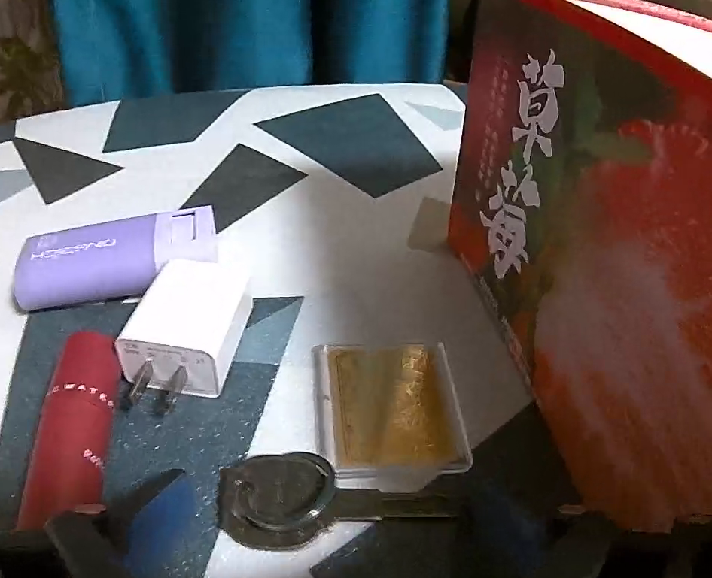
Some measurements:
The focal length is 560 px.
What is the direct line distance between the white plug charger at 186,331 and the purple case at 114,256? 0.060m
What is the depth value of the red strawberry box at 678,309? 0.109m from the camera.
Assess if the spot at 0,349 is at a larger distance from the camera than the red tube at 69,425. Yes.
I'm trying to tell which is farther from the camera, the white plug charger at 186,331 or the spot at 372,355. The farther one is the spot at 372,355.
In this picture, how far from the camera is the spot at 319,352? Looks like 0.201m.
Tell me the distance from the camera to the purple case at 114,256. 0.207m.
